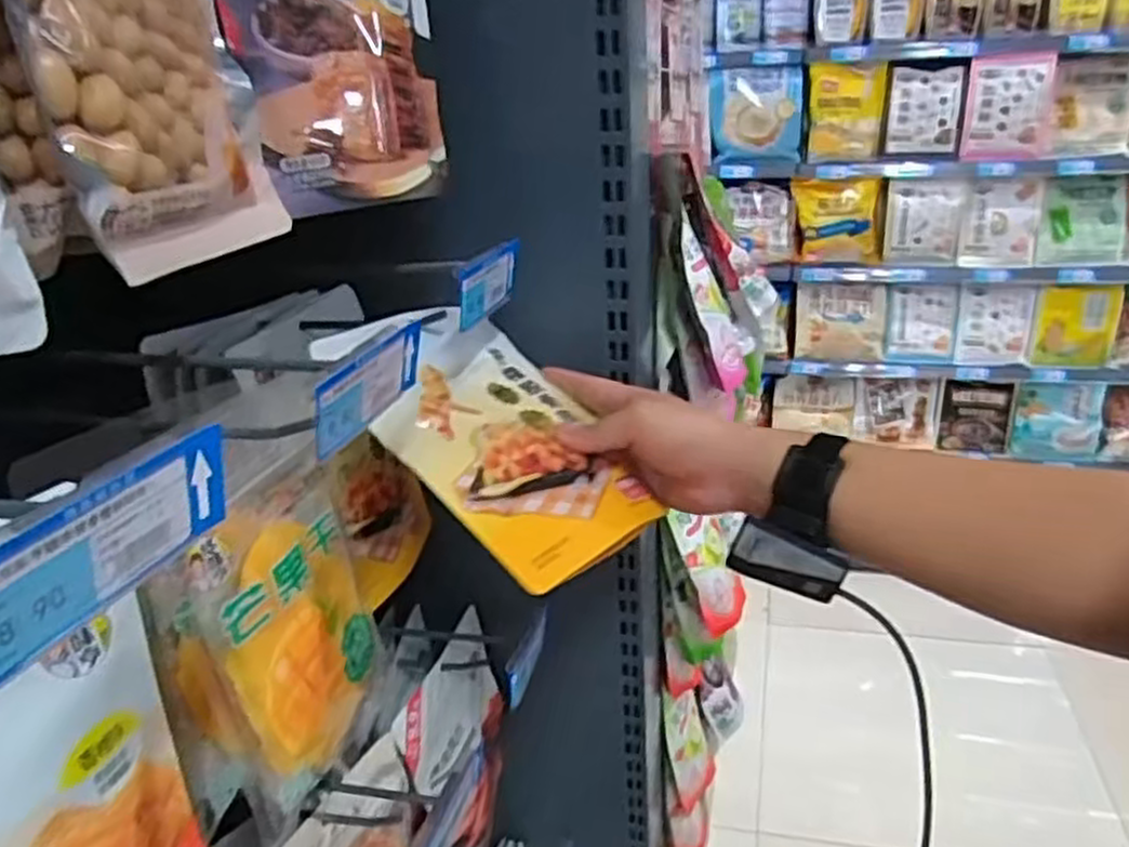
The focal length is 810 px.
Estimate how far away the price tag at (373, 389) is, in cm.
40.2
